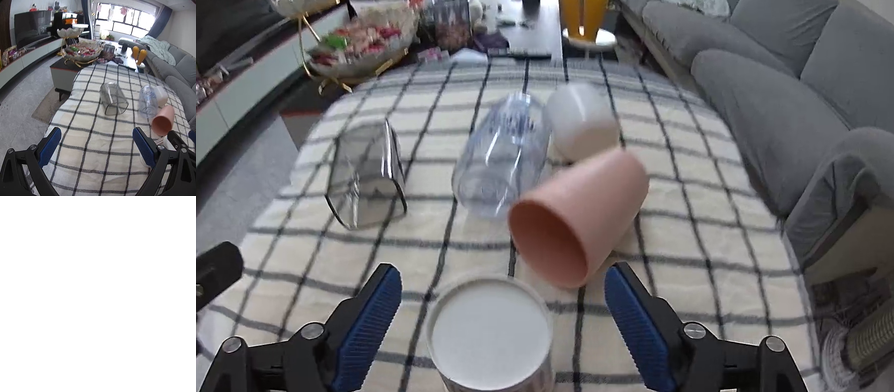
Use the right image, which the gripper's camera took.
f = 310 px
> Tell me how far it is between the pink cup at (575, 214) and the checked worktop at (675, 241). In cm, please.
13.0 cm
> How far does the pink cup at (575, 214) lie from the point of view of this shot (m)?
0.190 m
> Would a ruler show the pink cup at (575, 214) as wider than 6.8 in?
no
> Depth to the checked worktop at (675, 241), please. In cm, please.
25.0 cm
